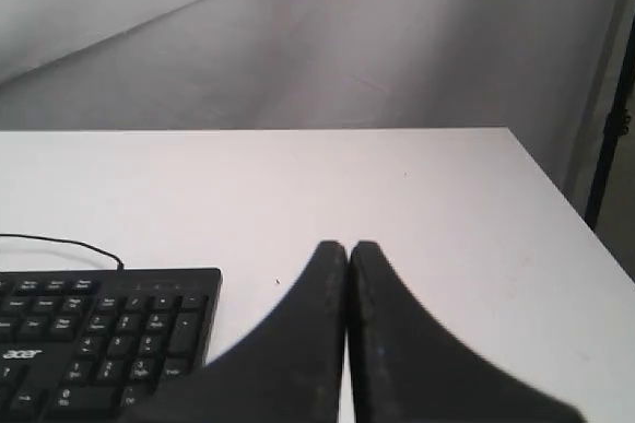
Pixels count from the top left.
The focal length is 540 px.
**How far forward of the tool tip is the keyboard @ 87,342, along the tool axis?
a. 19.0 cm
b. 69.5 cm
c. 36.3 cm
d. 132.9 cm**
a.

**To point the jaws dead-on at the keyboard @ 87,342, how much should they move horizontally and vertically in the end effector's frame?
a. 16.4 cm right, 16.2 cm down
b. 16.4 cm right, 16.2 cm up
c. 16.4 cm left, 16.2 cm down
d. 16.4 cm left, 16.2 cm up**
c.

